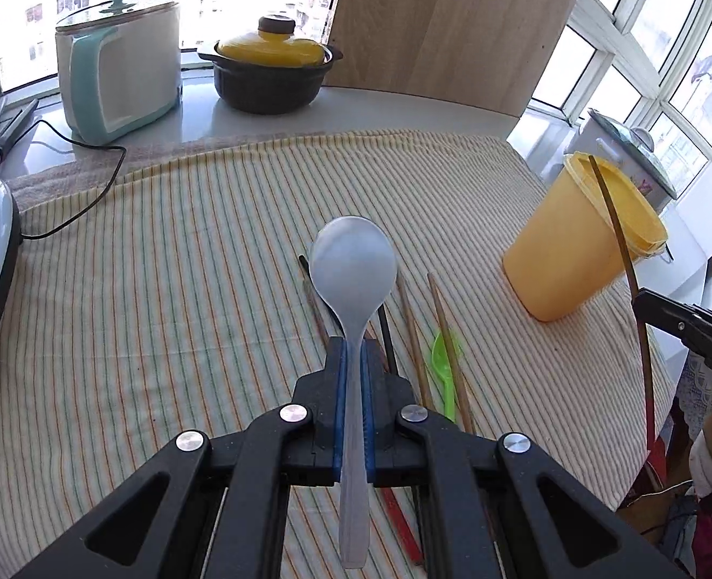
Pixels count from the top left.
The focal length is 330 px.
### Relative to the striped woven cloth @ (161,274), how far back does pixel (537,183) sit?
~10 inches

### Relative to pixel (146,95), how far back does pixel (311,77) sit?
~3 inches

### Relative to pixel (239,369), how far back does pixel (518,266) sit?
~4 inches

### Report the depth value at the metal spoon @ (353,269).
~5 inches

